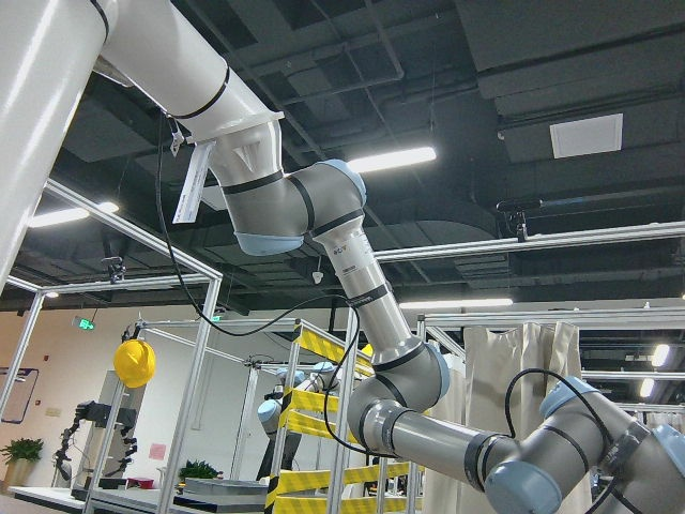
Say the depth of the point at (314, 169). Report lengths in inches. The depth is 36.8 in.
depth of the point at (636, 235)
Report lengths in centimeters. Around 126.6 cm.
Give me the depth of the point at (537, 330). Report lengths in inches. I'd say 73.3 in.
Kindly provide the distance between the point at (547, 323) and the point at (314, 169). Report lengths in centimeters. roughly 130.9 cm
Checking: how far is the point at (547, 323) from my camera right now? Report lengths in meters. It's 1.863 m away.
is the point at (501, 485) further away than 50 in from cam Nope.
